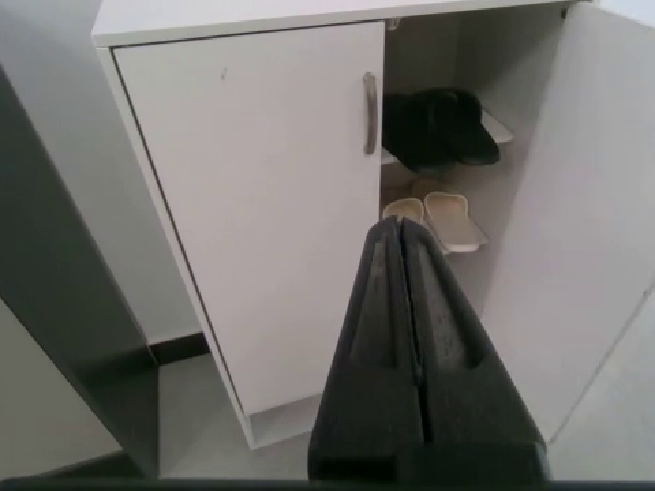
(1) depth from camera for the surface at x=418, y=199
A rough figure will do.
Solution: 899 mm.
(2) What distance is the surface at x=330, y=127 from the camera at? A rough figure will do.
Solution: 512 mm.
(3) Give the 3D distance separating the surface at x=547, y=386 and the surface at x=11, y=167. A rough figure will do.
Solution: 899 mm.
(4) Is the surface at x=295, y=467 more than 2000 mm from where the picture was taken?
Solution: Nope.
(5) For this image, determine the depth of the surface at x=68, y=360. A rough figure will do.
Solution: 655 mm.
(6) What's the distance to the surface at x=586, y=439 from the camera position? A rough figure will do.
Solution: 940 mm.
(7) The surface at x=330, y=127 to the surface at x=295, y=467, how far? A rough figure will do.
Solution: 727 mm.
